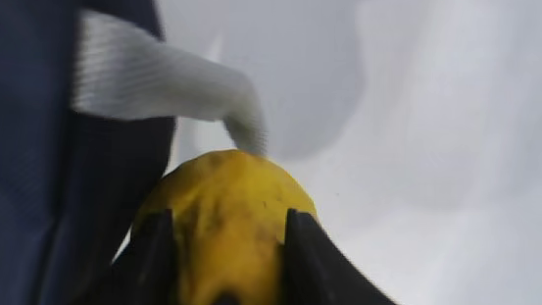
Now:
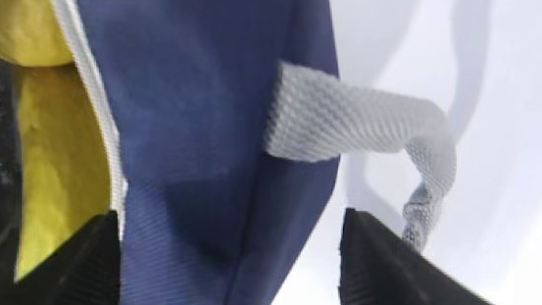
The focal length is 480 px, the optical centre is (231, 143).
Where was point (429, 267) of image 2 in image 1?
on the gripper
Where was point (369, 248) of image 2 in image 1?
on the gripper
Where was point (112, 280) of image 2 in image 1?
on the gripper
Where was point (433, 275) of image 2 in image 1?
on the gripper
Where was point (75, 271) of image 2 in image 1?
on the gripper
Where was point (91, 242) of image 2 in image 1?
on the gripper
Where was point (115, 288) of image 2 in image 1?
on the gripper
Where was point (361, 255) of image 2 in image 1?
on the gripper
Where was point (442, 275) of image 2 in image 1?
on the gripper
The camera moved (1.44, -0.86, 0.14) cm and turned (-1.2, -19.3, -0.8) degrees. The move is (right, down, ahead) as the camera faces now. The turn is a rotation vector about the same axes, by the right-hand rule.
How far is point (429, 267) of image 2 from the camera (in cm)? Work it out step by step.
Match in image 1: it moves with the camera, so can't triangulate
Depth by eye: about 9.1 cm
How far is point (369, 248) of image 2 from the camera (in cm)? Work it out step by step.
Match in image 1: it moves with the camera, so can't triangulate
Depth by eye: about 9.8 cm
